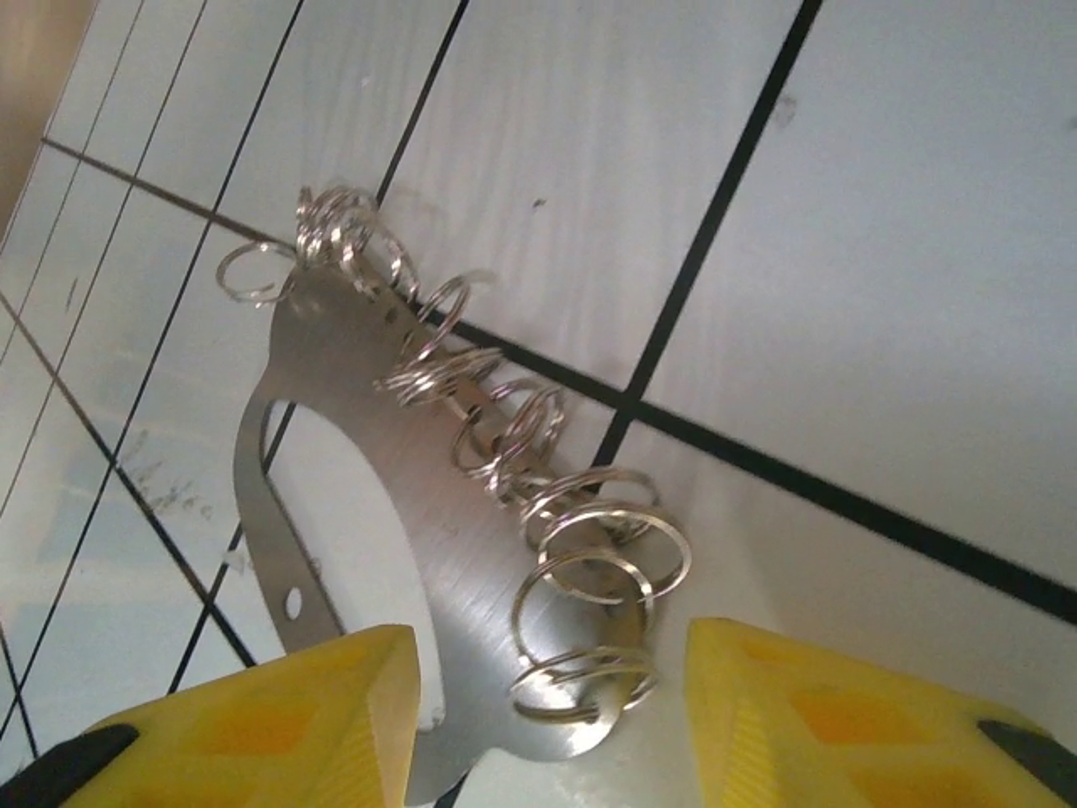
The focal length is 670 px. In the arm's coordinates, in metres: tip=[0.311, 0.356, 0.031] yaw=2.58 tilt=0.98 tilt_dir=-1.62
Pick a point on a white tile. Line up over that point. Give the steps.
White tile: at (872, 332)
Spot straight below the gripper: (621, 654)
Offset right in the picture: about 0.045 m
Offset up in the picture: about 0.043 m
Picture right, in the arm's axes = (cos(yaw), sin(yaw)) = (cos(2.58), sin(2.58)) = (-0.846, 0.533)
Picture up, in the arm's axes = (-sin(yaw), cos(yaw)) = (-0.533, -0.846)
Move = offset right * picture right + offset up * picture up = 0.045 * (-0.846, 0.533) + 0.043 * (-0.533, -0.846) = (-0.061, -0.012) m
Goal = tip + move = (0.311, 0.356) + (-0.061, -0.012) = (0.250, 0.344) m
Length of the move = sqrt((-0.061)^2 + (-0.012)^2) = 0.062 m
Lined up to begin with (within 0.02 m)? 0.062 >= 0.02, so no
